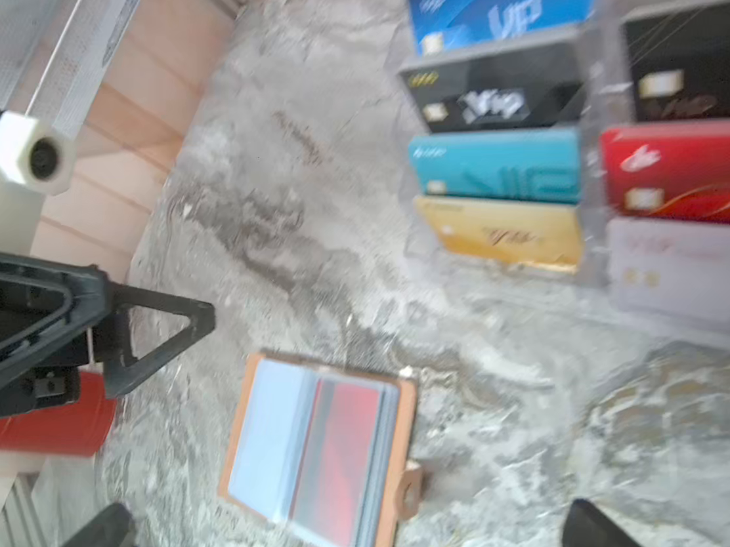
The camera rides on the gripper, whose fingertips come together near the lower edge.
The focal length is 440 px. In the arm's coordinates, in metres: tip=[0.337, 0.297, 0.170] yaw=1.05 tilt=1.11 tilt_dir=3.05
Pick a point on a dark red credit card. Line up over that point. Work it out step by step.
Dark red credit card: at (344, 448)
Going straight down, the gripper lands at: (558, 523)
Error right in the picture ≈ -0.115 m
Error up in the picture ≈ 0.039 m
Picture right, in the arm's axes = (cos(yaw), sin(yaw)) = (cos(1.05), sin(1.05)) = (0.498, 0.867)
Picture up, in the arm's axes = (-sin(yaw), cos(yaw)) = (-0.867, 0.498)
Move = error right × picture right + error up × picture up = -0.115 × (0.498, 0.867) + 0.039 × (-0.867, 0.498) = (-0.091, -0.080) m
Goal = tip + move = (0.337, 0.297) + (-0.091, -0.080) = (0.246, 0.217) m
Distance to move = √((-0.091)² + (-0.080)²) = 0.121 m
Already lined up (within 0.02 m)? 0.121 ≥ 0.02, so no
